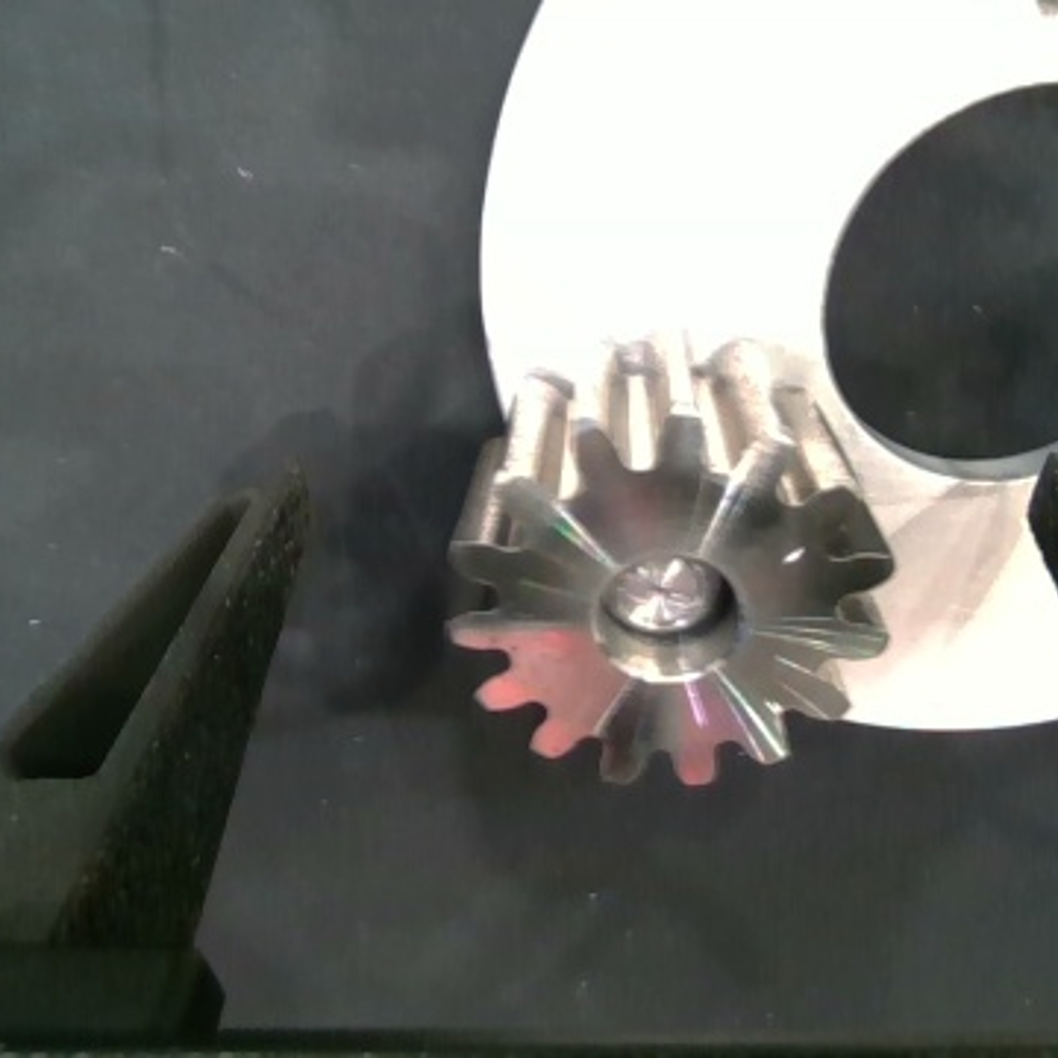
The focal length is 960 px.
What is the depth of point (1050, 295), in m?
0.127
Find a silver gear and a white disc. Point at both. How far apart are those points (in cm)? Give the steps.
Silver gear: pixel (671, 542), depth ≈ 10.0 cm
White disc: pixel (709, 119), depth ≈ 11.5 cm
Gap in the image plane ≈ 5.1 cm
Depth gap = 11.5 − 10.0 = 1.5 cm
Distance = √(gap in the image plane² + depth gap²) = √(5.1² + 1.5²) = 5.3 cm
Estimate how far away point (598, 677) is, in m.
0.109
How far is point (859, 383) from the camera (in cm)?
13.4
